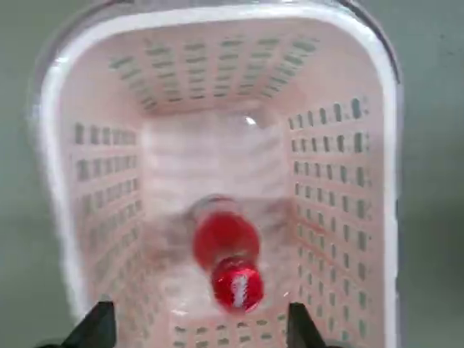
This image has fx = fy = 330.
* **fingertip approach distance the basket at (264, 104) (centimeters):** 19.9
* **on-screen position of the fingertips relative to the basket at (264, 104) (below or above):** below
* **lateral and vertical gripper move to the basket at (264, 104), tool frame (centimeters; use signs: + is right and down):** (+5.1, -13.1)
